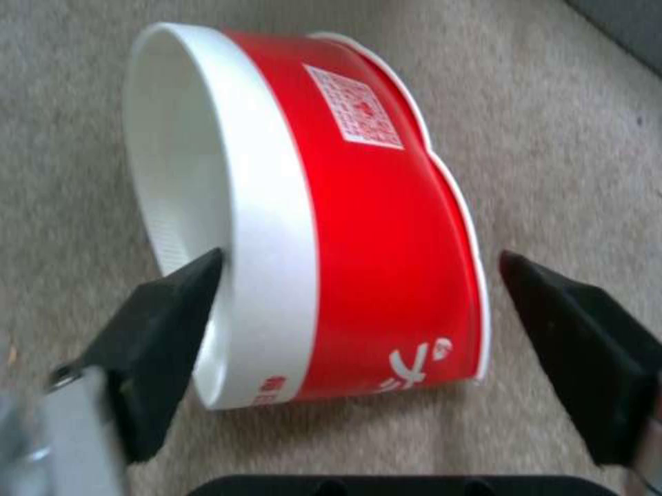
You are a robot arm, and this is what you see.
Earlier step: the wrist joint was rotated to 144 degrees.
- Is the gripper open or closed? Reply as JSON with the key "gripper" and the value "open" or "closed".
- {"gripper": "open"}
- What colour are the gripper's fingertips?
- The gripper's fingertips are black.
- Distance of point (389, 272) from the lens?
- The distance between the lens and point (389, 272) is 12.8 cm.
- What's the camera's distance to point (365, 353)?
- In camera coordinates, point (365, 353) has a depth of 13.0 cm.
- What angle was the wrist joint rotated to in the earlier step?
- 144 degrees
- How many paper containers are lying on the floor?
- There is one paper container.
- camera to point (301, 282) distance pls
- Point (301, 282) sits 11.1 cm from the camera.
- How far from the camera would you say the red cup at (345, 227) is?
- By my estimate, the red cup at (345, 227) is 11.8 cm from the camera.
